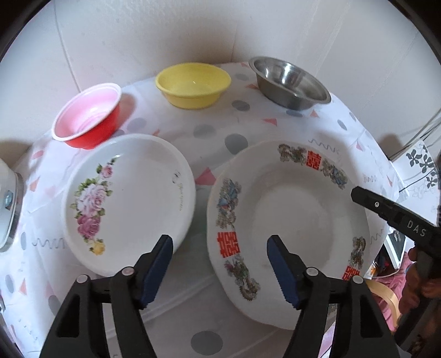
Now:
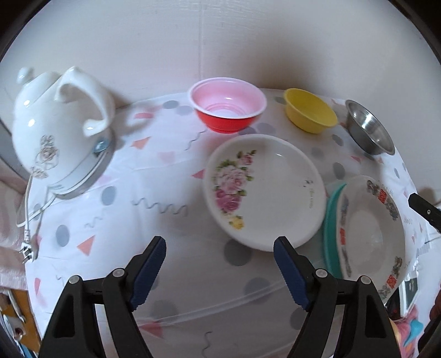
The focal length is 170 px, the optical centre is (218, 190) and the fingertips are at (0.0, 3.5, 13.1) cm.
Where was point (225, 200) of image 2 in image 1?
[87, 224]
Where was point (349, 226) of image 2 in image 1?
[250, 221]
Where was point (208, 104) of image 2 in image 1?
[79, 124]
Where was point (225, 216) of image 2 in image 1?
[86, 244]
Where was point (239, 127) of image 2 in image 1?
[103, 135]
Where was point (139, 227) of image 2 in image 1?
[41, 265]
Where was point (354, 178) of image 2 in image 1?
[248, 149]
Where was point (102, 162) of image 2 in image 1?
[15, 212]
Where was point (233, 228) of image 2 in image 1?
[91, 255]
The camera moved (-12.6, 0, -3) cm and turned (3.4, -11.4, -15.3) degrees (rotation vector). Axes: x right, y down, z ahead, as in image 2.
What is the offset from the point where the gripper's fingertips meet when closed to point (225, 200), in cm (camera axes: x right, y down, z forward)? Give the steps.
Same point in image 1: (87, 224)
Lens distortion: too large to triangulate
Estimated depth ≈ 19.4 cm
Right of the camera = (x - centre x) * depth / focal length = (225 - 218) * 19.4 / 170 = 0.8 cm
Down from the camera = (y - centre y) * depth / focal length = (200 - 190) * 19.4 / 170 = 1.1 cm
Offset = (right, down, depth) - fingertips = (0.8, 1.1, 19.4) - (0.0, 3.5, 13.1) = (0.8, -2.4, 6.3) cm
Between the fingers? no
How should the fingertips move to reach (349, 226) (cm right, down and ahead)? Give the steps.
Same point in image 1: (250, 221)
Lens distortion: too large to triangulate
Estimated depth ≈ 17.5 cm
Right of the camera ≈ 17.8 cm
Down from the camera ≈ 4.9 cm
Offset = (right, down, depth) - fingertips = (17.8, 4.9, 17.5) - (0.0, 3.5, 13.1) = (17.8, 1.4, 4.4) cm
Between the fingers? no
